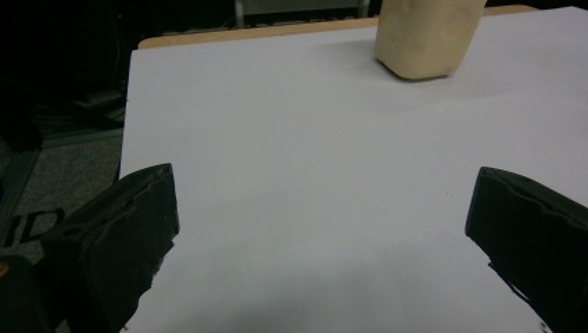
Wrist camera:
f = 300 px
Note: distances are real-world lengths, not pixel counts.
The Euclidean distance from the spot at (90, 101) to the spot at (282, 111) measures 149.0 centimeters.
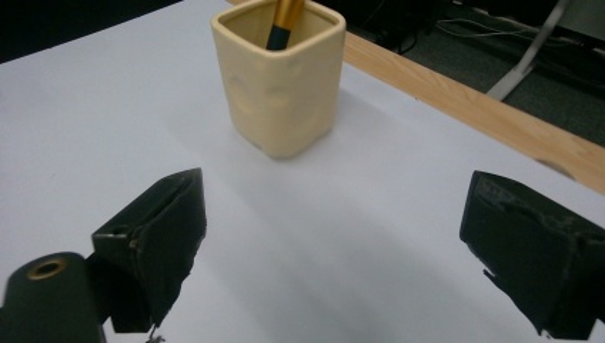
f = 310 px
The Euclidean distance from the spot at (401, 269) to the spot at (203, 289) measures 14.3 centimeters.
